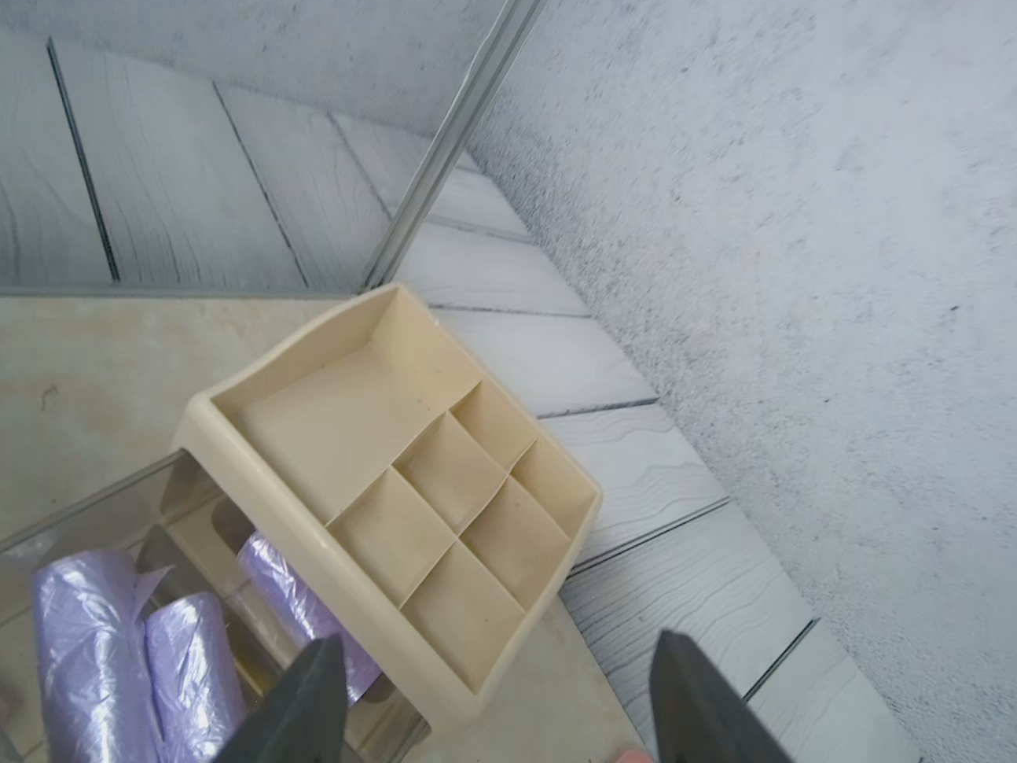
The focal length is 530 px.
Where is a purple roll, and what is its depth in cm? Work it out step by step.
Pixel: (307, 619)
Endpoints: (243, 547), (367, 689)
Apparent size = √((367 − 243)² + (689 − 547)²) = 189 px
Actual size ≈ 10.0 cm
Depth = focal length × actual size ÷ apparent size = 530 × 10.0 ÷ 189 = 28.0 cm
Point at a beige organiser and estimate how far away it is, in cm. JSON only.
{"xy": [381, 458], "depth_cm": 32.0}
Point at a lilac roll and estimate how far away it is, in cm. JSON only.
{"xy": [197, 691], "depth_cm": 24.1}
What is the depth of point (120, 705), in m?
0.22
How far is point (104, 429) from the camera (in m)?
0.47
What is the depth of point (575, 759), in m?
0.53
